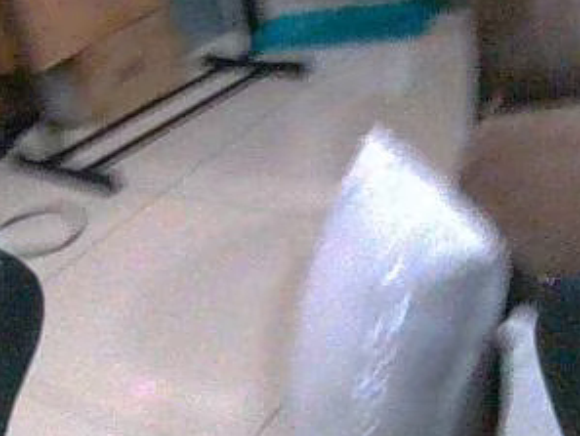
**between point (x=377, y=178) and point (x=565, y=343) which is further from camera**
point (x=377, y=178)

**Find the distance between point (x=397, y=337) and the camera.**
63.7 centimeters

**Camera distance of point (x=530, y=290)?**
62.5 centimeters

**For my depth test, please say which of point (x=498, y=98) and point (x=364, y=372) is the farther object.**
point (x=498, y=98)

